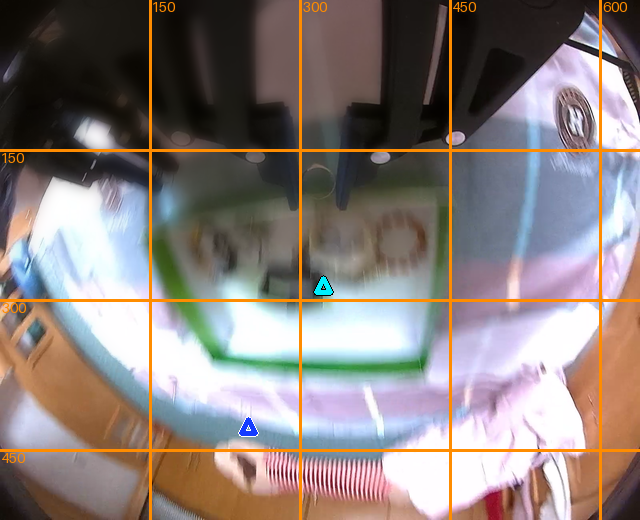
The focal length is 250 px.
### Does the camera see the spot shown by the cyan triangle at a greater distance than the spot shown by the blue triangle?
No

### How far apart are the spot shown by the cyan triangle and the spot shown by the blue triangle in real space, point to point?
About 661 millimetres

